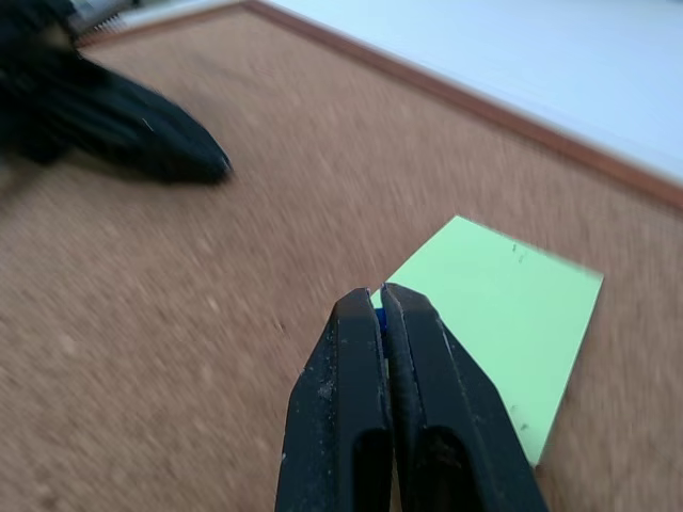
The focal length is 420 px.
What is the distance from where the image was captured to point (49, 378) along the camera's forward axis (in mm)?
112

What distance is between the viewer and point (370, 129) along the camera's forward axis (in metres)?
0.195

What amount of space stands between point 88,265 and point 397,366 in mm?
116

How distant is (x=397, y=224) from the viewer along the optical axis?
15.1 centimetres

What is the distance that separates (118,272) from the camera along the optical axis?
13.6 cm

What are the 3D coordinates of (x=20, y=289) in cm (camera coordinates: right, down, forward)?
(-10.1, 1.1, 13.3)

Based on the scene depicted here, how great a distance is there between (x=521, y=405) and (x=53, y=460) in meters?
0.114

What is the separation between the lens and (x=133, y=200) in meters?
0.161

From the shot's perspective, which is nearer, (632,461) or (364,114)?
(632,461)

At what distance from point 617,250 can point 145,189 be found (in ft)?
0.576

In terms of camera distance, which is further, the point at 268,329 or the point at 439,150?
the point at 439,150

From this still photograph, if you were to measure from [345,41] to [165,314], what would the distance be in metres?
0.230

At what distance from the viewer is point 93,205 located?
16.0cm

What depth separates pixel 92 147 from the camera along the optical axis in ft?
0.542

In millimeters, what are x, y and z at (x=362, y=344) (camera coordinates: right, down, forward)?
(5, 15, 72)

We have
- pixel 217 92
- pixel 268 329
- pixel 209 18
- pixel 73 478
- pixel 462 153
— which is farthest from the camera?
pixel 209 18

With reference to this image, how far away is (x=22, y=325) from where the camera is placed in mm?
123
